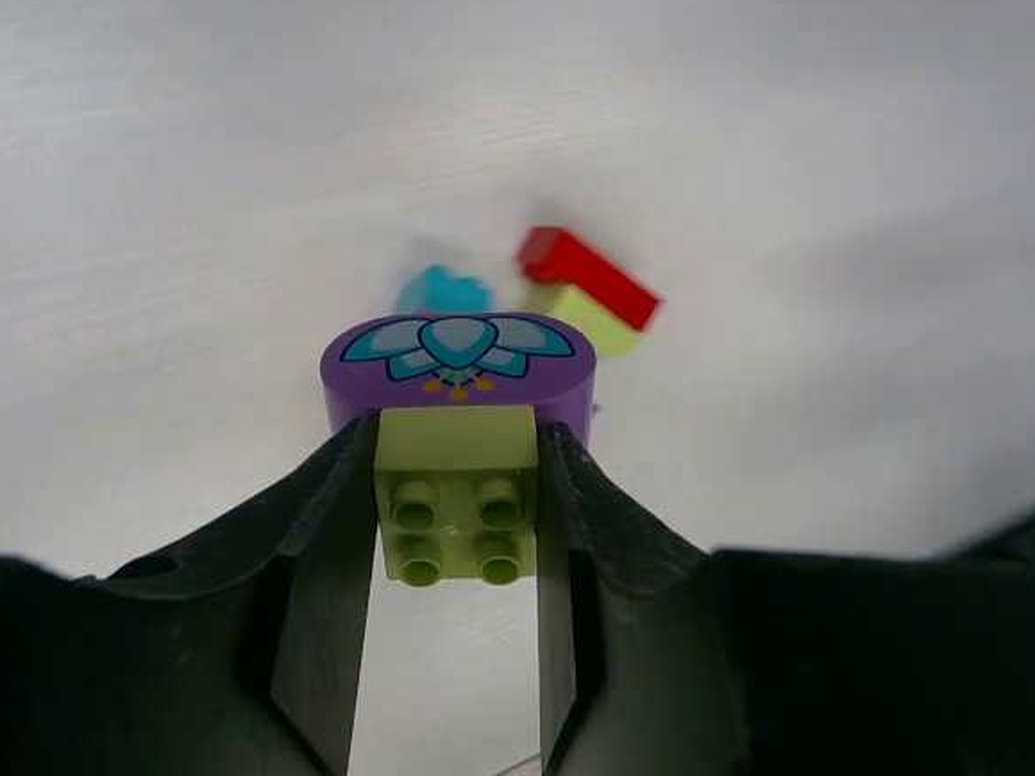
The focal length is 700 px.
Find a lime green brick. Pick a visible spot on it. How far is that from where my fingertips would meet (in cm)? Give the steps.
Where the fingertips would meet: at (449, 437), depth: about 14.9 cm
Lime green brick: at (456, 467), depth: about 12.9 cm
Ahead = object depth - fingertip depth = 12.9 - 14.9 = -2.0 cm
Right of the fingertips: about 0.2 cm
Down from the fingertips: about 0.3 cm
Straight-line distance = sqrt(ahead^2 + right^2 + down^2) = sqrt((-2.0)^2 + 0.2^2 + 0.3^2) = 2.0 cm
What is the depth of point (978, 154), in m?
0.44
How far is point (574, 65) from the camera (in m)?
0.33
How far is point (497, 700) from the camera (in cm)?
36.8
